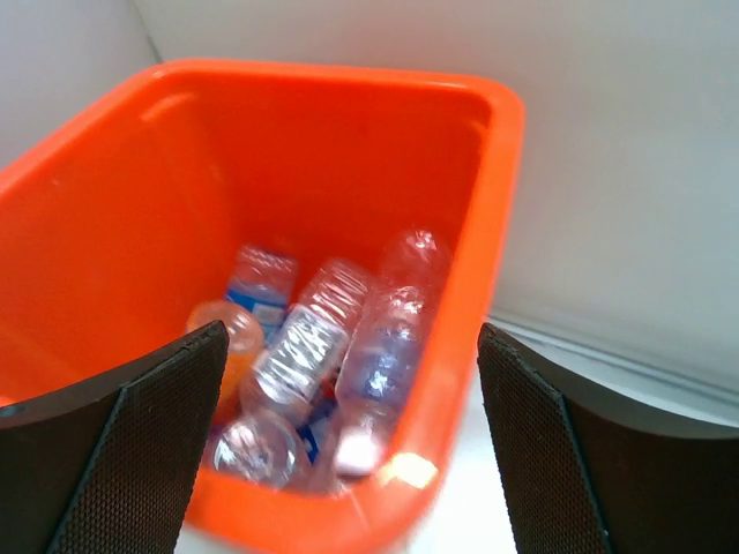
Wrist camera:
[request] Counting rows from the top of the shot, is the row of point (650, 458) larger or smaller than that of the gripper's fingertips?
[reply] larger
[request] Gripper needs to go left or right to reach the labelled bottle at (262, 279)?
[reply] left
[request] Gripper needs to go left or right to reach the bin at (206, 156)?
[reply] left
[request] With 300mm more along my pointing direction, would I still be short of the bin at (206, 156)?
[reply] no
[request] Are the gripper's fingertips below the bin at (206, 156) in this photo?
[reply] yes
